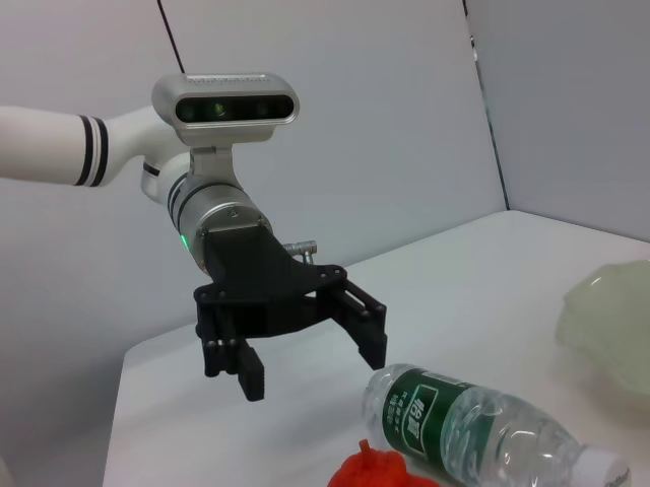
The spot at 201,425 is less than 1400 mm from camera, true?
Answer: Yep
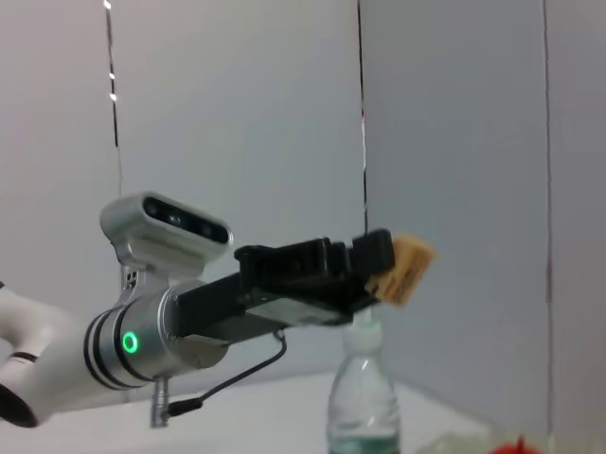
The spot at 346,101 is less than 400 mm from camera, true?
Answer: Nope
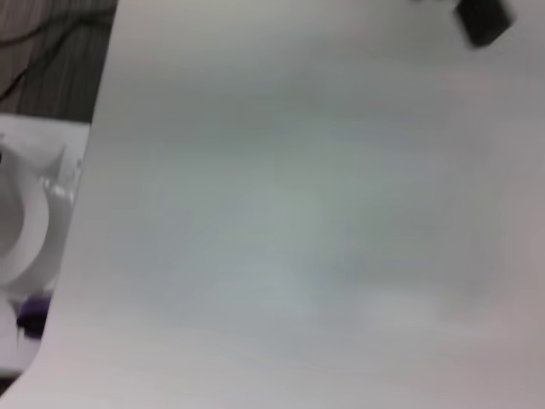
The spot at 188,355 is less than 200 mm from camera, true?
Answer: Nope
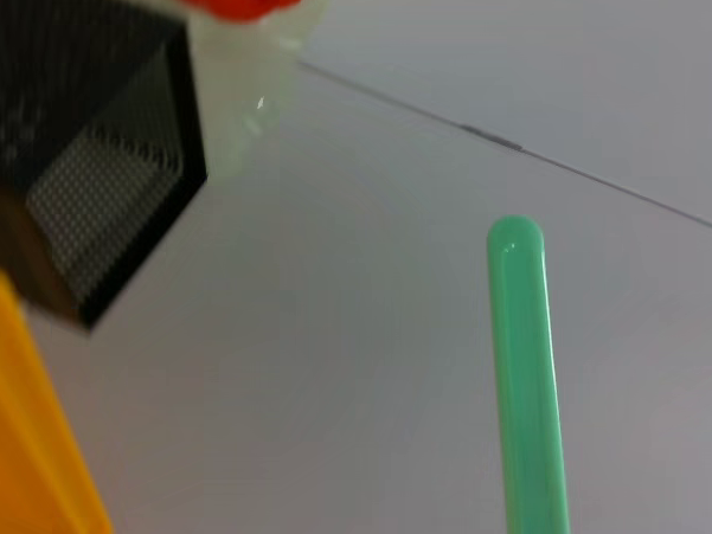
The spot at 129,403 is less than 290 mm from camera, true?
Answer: Nope
